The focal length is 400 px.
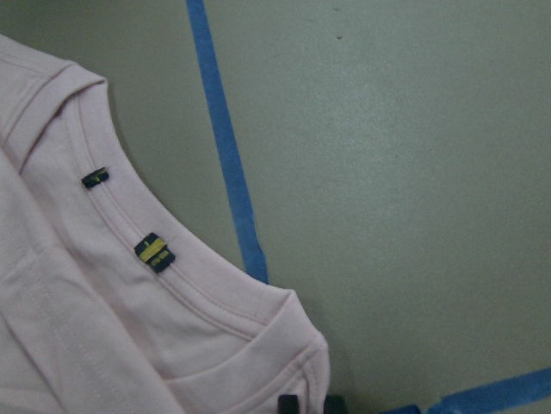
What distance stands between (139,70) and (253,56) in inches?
2.53

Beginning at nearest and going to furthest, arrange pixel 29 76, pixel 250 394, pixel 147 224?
pixel 250 394
pixel 147 224
pixel 29 76

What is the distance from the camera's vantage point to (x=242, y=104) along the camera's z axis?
21.0 centimetres

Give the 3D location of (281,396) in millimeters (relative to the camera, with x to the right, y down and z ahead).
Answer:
(2, 74, 155)

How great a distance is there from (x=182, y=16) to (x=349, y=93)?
0.363 feet

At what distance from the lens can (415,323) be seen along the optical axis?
6.53 inches

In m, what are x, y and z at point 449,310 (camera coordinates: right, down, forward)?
(0.073, 0.044, 0.167)

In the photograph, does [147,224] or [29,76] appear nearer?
[147,224]

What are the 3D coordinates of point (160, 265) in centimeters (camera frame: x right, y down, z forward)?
(-5.2, 2.7, 17.9)

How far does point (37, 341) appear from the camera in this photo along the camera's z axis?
0.581 feet

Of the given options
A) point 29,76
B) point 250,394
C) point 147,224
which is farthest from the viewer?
point 29,76

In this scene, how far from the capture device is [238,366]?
163 mm

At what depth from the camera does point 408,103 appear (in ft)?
0.68

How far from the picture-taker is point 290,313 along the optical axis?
0.17m

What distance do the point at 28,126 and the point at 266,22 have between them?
142 millimetres

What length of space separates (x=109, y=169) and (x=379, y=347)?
0.495ft

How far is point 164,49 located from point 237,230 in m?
0.12

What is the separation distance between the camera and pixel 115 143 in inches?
8.04

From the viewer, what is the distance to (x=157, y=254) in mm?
181

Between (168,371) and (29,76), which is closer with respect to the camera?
(168,371)

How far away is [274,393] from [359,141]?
12.2cm

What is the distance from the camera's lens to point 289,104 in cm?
20.9
